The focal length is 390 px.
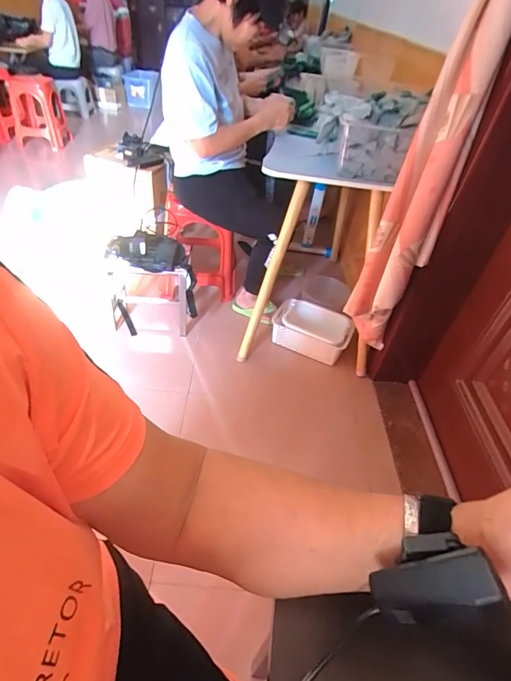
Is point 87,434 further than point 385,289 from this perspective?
No

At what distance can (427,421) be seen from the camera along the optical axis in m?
1.573

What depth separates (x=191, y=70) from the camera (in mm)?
1079

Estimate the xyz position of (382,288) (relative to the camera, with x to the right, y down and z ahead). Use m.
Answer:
(0.394, -0.161, 1.215)

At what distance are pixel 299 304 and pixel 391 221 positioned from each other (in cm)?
59.0

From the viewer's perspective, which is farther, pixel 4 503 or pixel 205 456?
pixel 205 456

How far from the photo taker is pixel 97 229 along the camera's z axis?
6.276 ft

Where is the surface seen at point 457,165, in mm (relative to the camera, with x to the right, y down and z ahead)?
(526, -456, 1029)

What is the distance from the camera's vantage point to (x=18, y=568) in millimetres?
195

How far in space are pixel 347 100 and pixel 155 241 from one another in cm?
78.8

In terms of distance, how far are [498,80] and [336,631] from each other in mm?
1114

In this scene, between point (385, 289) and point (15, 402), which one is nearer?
point (15, 402)

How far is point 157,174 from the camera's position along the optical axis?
1.683 metres

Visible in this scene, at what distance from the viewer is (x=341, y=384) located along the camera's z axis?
1.546m

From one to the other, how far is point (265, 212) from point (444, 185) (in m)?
0.590

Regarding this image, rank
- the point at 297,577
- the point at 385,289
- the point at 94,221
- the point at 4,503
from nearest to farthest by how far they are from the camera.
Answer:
the point at 4,503, the point at 297,577, the point at 385,289, the point at 94,221

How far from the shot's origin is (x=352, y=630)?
0.340 meters

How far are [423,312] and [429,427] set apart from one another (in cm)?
53.7

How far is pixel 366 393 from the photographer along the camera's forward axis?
59.46 inches

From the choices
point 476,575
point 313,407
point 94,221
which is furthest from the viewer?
point 94,221

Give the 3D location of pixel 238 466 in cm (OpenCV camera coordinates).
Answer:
(-1.4, 10.3, 31.8)

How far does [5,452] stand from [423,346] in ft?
4.639

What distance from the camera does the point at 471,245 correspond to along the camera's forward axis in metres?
1.174
